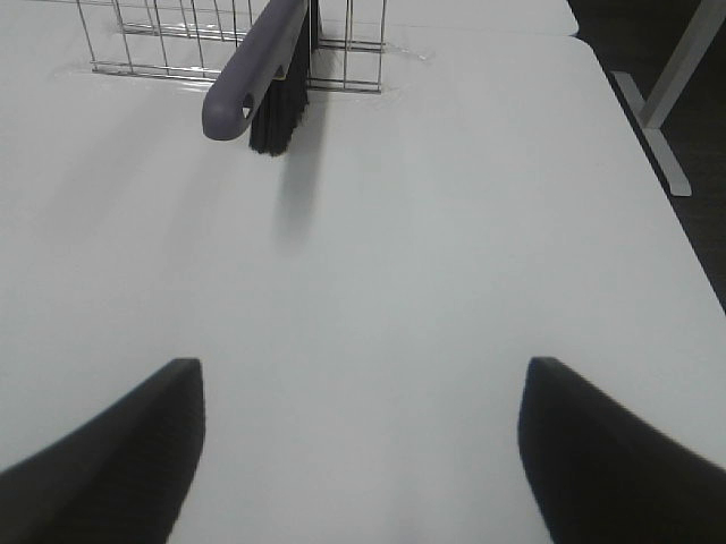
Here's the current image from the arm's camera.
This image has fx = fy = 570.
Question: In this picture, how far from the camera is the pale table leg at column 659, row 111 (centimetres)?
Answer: It's about 172.0 centimetres away.

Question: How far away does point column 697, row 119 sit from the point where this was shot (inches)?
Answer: Roughly 74.4 inches from the viewpoint.

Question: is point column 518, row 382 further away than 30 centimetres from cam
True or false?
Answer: True

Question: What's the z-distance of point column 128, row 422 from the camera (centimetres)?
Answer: Point column 128, row 422 sits about 8.8 centimetres away.

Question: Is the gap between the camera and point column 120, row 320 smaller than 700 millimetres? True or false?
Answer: True

